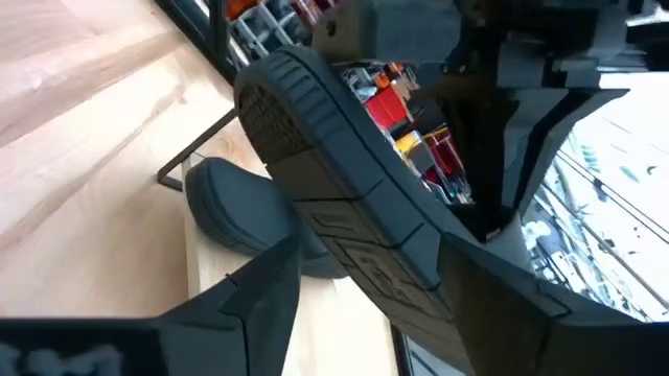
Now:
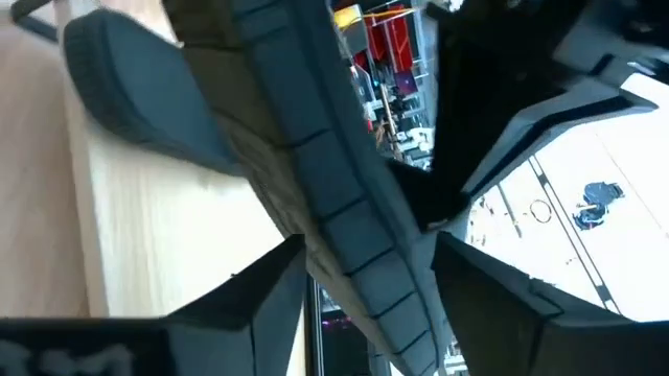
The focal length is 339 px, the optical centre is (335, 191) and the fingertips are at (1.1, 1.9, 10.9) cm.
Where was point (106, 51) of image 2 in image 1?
[210, 182]
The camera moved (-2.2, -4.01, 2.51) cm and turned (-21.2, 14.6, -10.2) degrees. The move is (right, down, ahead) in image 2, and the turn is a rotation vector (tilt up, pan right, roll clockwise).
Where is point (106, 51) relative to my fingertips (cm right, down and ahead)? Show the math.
In image 1: (210, 182)
Lens distortion: small
With the camera's turn undone = (210, 182) rotated by (21.2, -14.6, 10.2) degrees = (95, -1)
Shift in y = -1 − 51 = -52 px
Pixels from centre = -1 − 191 = -192 px
Depth = (focal length × move down − pixels from centre × move ahead) ÷ shift = (339 × (-4.01) − (-192) × 2.51) ÷ (-52) = (-1359.39 − (-481.92)) ÷ (-52) = -877.47 ÷ (-52) = 16.9 cm
Right of the camera ≈ -11.6 cm
Down from the camera ≈ -7.1 cm
From the fingertips = (right, down, depth) − fingertips = (-11.6, -7.1, 16.9) − (1.1, 1.9, 10.9) = (-12.7, -9.0, 6.0) cm
If I closed now, would that point be between the fingertips? no
